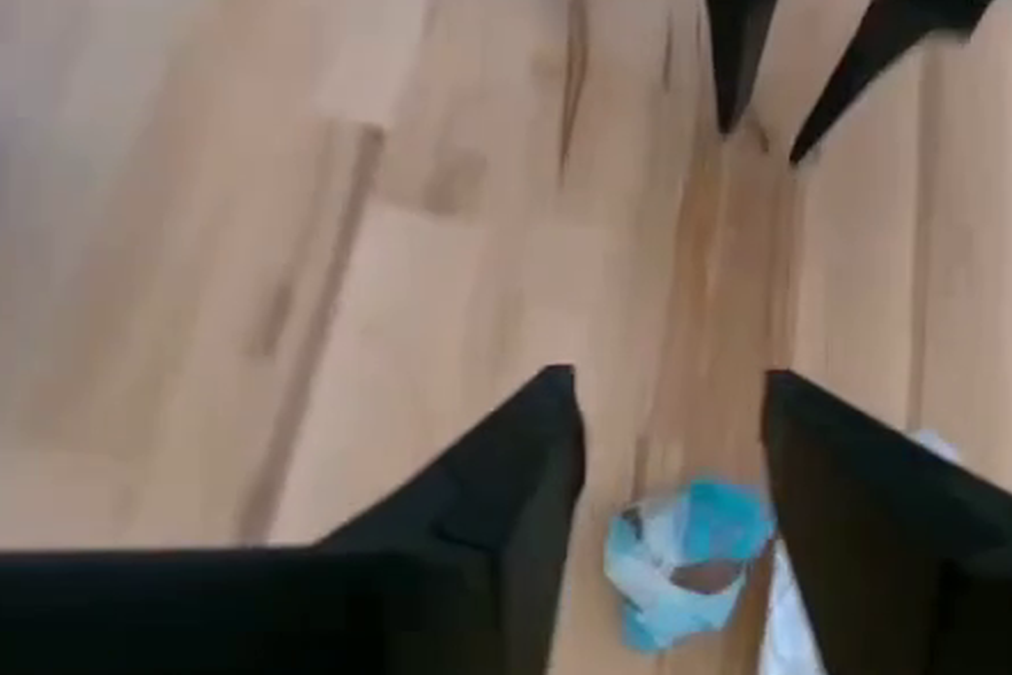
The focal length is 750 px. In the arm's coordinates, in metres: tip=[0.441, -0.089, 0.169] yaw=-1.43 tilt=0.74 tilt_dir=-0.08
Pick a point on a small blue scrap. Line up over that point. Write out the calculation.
Small blue scrap: pixel (689, 547)
Spot straight below the gripper: (549, 503)
Offset right in the picture ≈ 0.041 m
Offset up in the picture ≈ -0.015 m
Picture right, in the arm's axes = (cos(yaw), sin(yaw)) = (cos(-1.43), sin(-1.43)) = (0.140, -0.990)
Picture up, in the arm's axes = (-sin(yaw), cos(yaw)) = (0.990, 0.140)
Move = offset right * picture right + offset up * picture up = 0.041 * (0.140, -0.990) + (-0.015) * (0.990, 0.140) = (-0.009, -0.043) m
New position = tip + move = (0.441, -0.089) + (-0.009, -0.043) = (0.432, -0.132) m
Length of the move = sqrt((-0.009)^2 + (-0.043)^2) = 0.044 m
Lined up to begin with (within 0.02 m)? 0.044 >= 0.02, so no
